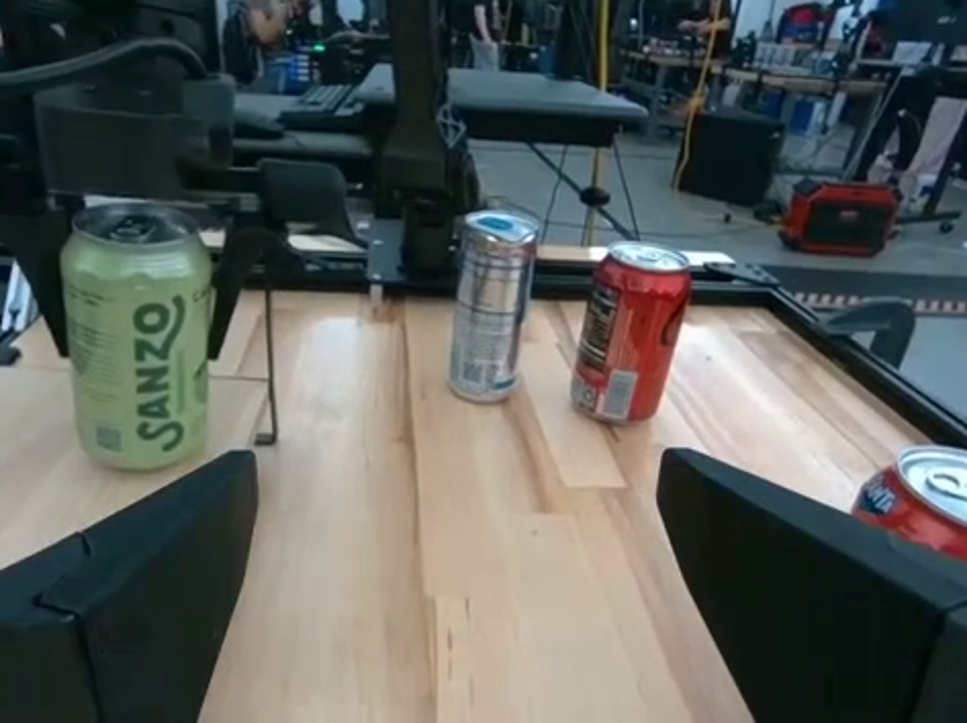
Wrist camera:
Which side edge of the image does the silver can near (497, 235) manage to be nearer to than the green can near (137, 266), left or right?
right
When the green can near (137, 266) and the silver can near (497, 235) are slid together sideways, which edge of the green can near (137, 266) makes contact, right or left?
right
